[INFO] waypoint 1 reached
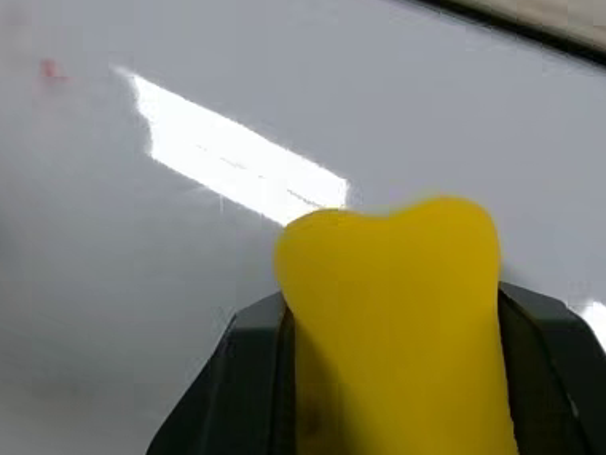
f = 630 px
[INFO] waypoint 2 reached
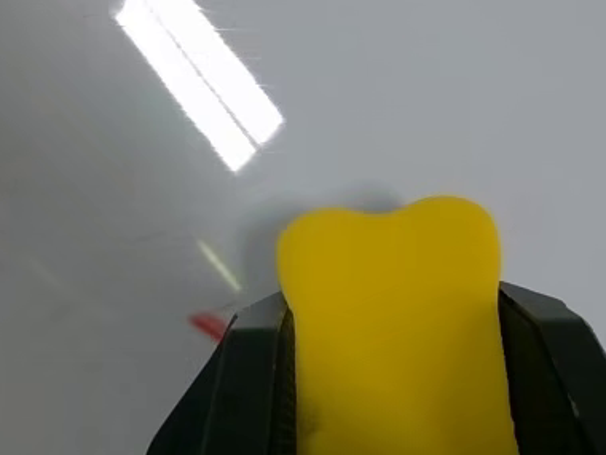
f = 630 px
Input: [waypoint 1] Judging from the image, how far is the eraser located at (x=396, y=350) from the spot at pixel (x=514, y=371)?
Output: 1.6 cm.
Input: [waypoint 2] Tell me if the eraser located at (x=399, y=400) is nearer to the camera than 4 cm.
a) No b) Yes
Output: a) No
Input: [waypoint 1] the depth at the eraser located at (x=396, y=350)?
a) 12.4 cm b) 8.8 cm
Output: b) 8.8 cm
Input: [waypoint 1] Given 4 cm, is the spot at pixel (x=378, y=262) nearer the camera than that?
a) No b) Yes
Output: a) No
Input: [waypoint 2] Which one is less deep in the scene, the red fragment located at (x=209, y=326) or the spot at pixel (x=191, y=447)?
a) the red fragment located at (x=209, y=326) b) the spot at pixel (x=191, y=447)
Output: b) the spot at pixel (x=191, y=447)
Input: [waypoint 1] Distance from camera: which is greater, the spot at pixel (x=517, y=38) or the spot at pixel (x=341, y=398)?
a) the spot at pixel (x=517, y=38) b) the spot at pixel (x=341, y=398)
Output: a) the spot at pixel (x=517, y=38)
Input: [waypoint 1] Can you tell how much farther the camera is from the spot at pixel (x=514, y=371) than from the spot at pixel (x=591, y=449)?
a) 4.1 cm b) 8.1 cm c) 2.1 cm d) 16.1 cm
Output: c) 2.1 cm
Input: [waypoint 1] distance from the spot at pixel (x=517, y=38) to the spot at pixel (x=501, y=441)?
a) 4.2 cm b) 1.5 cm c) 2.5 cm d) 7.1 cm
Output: d) 7.1 cm
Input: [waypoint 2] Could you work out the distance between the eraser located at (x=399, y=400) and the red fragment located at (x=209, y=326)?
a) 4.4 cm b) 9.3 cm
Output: a) 4.4 cm
